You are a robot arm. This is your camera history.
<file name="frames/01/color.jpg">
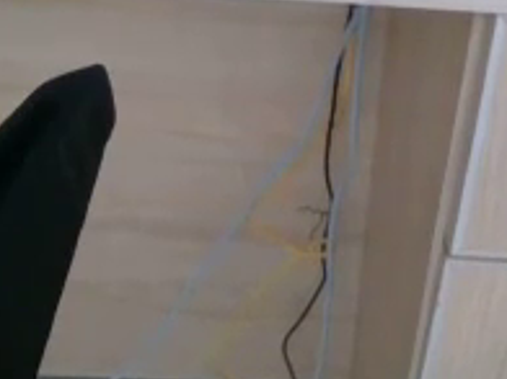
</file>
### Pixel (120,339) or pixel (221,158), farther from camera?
Pixel (120,339).

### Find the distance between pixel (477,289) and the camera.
~16.1 inches.

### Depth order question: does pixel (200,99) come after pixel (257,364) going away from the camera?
Nope.

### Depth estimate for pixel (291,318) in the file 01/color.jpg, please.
~45.0 inches.

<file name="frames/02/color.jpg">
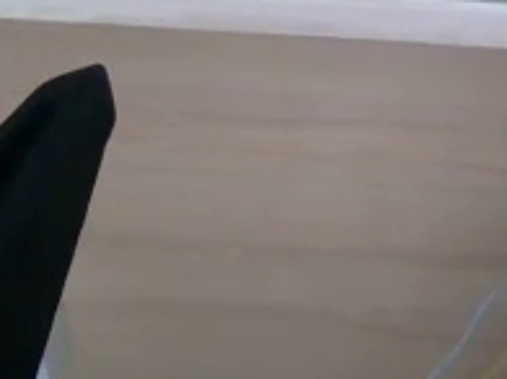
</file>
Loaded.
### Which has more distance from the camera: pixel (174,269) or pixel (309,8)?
Pixel (174,269).

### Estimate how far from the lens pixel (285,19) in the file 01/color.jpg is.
~32.8 inches.

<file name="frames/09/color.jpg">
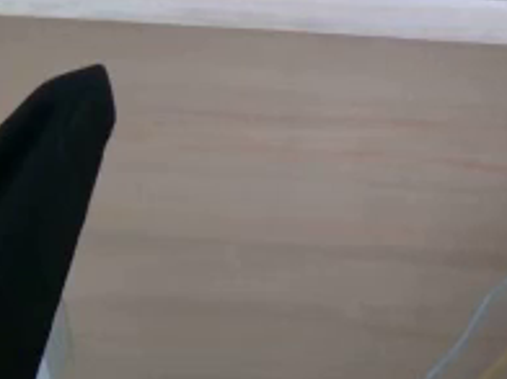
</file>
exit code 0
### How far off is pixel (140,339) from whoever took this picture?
~47.7 inches.

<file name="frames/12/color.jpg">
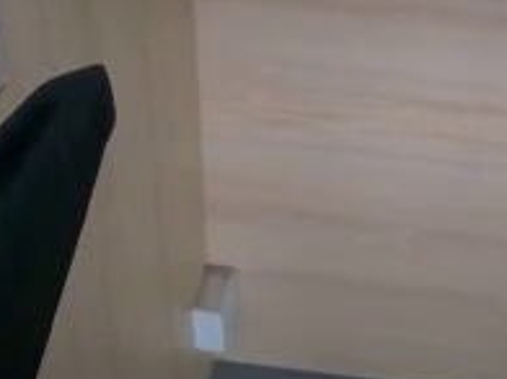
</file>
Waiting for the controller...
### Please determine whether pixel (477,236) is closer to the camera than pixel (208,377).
Yep.

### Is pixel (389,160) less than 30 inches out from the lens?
Nope.

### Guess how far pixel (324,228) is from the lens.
~43.3 inches.

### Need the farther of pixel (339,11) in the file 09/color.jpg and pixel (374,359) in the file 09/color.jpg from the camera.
Pixel (374,359) in the file 09/color.jpg.

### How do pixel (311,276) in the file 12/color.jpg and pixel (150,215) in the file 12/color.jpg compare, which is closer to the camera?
Pixel (150,215) in the file 12/color.jpg.

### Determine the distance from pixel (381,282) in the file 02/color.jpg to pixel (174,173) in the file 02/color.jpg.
~11.7 inches.

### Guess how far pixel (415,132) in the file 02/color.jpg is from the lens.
~35.6 inches.

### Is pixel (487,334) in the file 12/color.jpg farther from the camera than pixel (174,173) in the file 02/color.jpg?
Yep.

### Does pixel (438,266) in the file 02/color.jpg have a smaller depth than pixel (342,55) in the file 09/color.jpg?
Nope.

